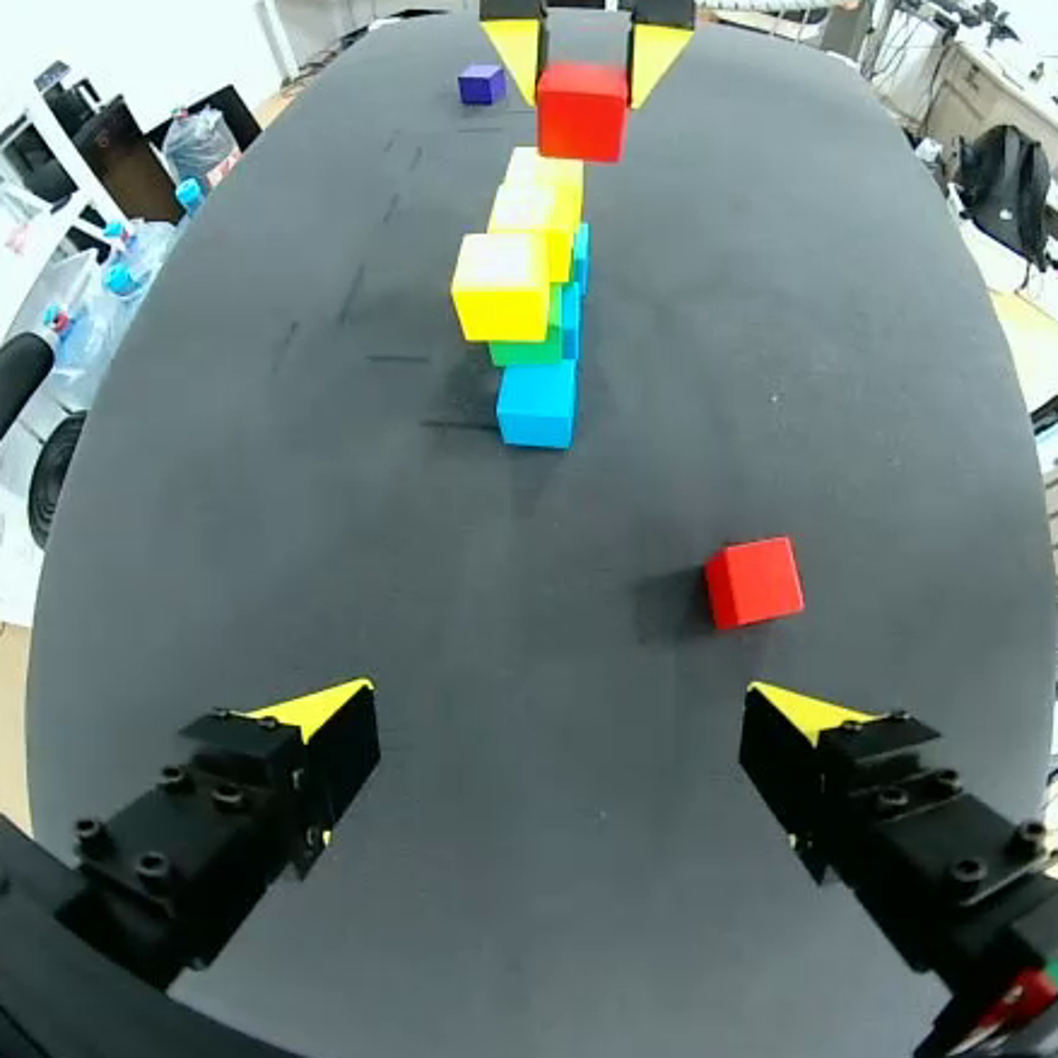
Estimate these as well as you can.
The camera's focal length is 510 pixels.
In a horizontally flipped copy of this photo, which side would the small red cube at <753, 577> be on compared with the yellow cube at <500, 287>, right or left?
left
If we keep only the pixel columns to the right of the small red cube at <753, 577>'s center, is the blue cube at <538, 398>'s center kept?
no
For which would a laser rangefinder at the camera measure a longer light flight time: the purple cube at <483, 83> or the blue cube at <538, 398>?
the purple cube
In a depth visualization where nearer surfaces are drawn brighter, which would appear darker, the purple cube at <483, 83> or the blue cube at <538, 398>?
the purple cube
